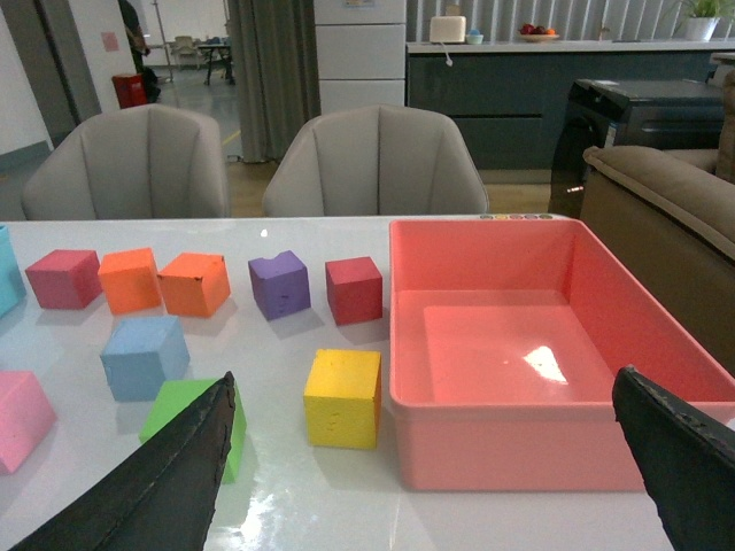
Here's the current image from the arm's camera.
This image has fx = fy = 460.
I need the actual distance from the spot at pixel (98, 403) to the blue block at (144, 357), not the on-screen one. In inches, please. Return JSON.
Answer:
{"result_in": 3.2}
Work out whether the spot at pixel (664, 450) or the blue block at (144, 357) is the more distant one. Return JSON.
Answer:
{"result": "blue block at (144, 357)"}
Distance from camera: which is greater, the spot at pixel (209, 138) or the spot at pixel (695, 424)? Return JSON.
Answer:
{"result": "spot at pixel (209, 138)"}
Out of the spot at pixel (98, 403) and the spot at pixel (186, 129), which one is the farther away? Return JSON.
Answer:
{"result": "spot at pixel (186, 129)"}
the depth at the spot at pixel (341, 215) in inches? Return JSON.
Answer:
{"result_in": 41.7}
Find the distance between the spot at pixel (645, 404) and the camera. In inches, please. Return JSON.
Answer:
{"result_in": 3.4}
